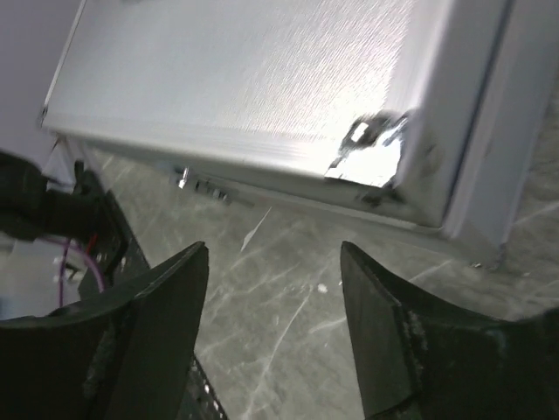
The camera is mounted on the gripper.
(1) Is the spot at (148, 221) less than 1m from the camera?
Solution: yes
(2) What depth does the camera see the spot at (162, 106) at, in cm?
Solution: 16.4cm
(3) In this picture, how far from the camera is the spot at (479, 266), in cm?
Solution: 19.1cm
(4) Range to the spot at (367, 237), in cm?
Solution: 23.7cm
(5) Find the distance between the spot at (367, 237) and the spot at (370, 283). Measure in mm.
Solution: 144mm
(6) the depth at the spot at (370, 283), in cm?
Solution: 9.7cm
